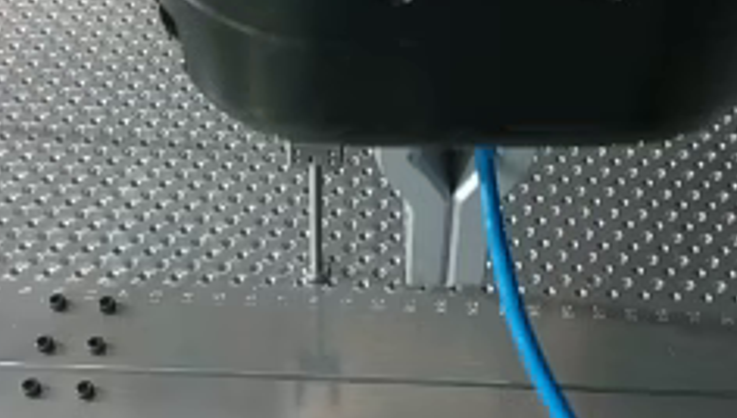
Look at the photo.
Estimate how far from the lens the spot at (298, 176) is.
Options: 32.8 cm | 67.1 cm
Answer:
67.1 cm
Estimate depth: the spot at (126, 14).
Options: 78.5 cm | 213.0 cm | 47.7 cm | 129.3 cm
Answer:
78.5 cm
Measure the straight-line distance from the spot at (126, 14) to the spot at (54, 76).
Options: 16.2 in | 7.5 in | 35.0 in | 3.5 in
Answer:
3.5 in
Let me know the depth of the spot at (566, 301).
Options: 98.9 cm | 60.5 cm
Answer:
60.5 cm
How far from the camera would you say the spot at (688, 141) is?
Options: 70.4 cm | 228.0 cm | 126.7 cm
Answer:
70.4 cm
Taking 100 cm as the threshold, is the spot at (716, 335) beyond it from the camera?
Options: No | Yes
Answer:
No
